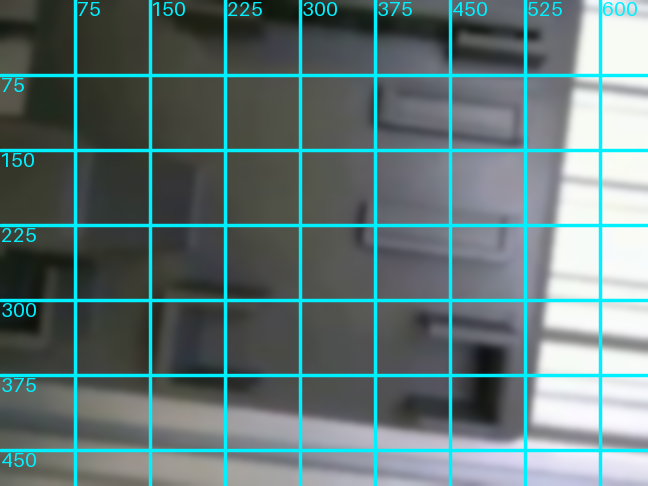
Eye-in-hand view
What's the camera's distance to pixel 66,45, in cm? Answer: 32.9 cm.
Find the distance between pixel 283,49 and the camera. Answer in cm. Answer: 32.0 cm.
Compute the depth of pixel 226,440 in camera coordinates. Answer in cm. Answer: 33.0 cm.
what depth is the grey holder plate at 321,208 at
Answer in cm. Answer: 31.8 cm.
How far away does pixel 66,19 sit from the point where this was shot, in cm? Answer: 32.9 cm.
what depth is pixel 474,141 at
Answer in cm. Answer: 31.3 cm.
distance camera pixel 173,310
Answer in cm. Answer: 28.7 cm.
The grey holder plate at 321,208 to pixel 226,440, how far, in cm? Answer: 10.2 cm.
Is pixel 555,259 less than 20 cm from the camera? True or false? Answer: False.
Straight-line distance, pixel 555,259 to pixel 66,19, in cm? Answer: 22.1 cm.
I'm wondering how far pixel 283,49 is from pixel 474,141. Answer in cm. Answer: 8.4 cm.
